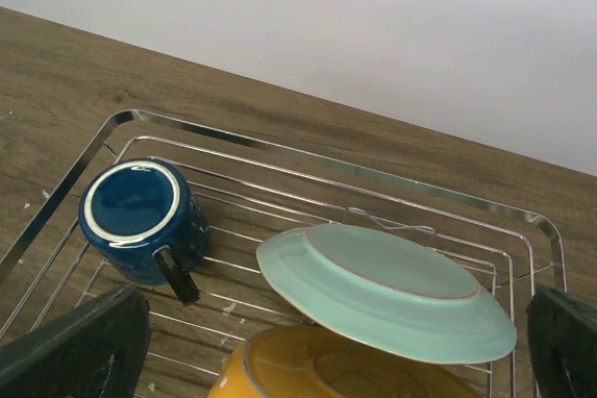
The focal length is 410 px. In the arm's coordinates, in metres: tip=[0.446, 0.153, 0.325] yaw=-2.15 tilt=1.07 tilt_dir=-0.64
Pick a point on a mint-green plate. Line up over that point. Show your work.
Mint-green plate: at (373, 287)
Where the gripper would land: (304, 393)
Gap right in the image ≈ 0.038 m
Gap up in the image ≈ 0.056 m
Image right, in the arm's axes = (cos(yaw), sin(yaw)) = (cos(-2.15), sin(-2.15)) = (-0.547, -0.837)
Image up, in the arm's axes = (-sin(yaw), cos(yaw)) = (0.837, -0.547)
Move = gap right * image right + gap up * image up = 0.038 * (-0.547, -0.837) + 0.056 * (0.837, -0.547) = (0.026, -0.062) m
Target = tip + move = (0.446, 0.153) + (0.026, -0.062) = (0.472, 0.091) m
Length of the move = sqrt(0.026^2 + (-0.062)^2) = 0.067 m
Lined up before the move (within 0.02 m)? 0.067 >= 0.02, so no
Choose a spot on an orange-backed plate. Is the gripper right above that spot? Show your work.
Orange-backed plate: at (295, 370)
Where the gripper would land: (304, 393)
Gap right in the image ≈ -0.006 m
Gap up in the image ≈ 0.014 m
Image right, in the arm's axes = (cos(yaw), sin(yaw)) = (cos(-2.15), sin(-2.15)) = (-0.547, -0.837)
Image up, in the arm's axes = (-sin(yaw), cos(yaw)) = (0.837, -0.547)
Move = gap right * image right + gap up * image up = -0.006 * (-0.547, -0.837) + 0.014 * (0.837, -0.547) = (0.015, -0.003) m
Target = tip + move = (0.446, 0.153) + (0.015, -0.003) = (0.461, 0.150) m
Length of the move = sqrt(0.015^2 + (-0.003)^2) = 0.015 m
Lined up (within 0.02 m)? 0.015 < 0.02, so yes
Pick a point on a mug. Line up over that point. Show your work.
Mug: at (142, 217)
Where the gripper would land: (304, 393)
Gap right in the image ≈ -0.128 m
Gap up in the image ≈ 0.118 m
Image right, in the arm's axes = (cos(yaw), sin(yaw)) = (cos(-2.15), sin(-2.15)) = (-0.547, -0.837)
Image up, in the arm's axes = (-sin(yaw), cos(yaw)) = (0.837, -0.547)
Move = gap right * image right + gap up * image up = -0.128 * (-0.547, -0.837) + 0.118 * (0.837, -0.547) = (0.169, 0.043) m
Target = tip + move = (0.446, 0.153) + (0.169, 0.043) = (0.615, 0.196) m
Length of the move = sqrt(0.169^2 + 0.043^2) = 0.174 m
Lined up before the move (within 0.02 m)? 0.174 >= 0.02, so no
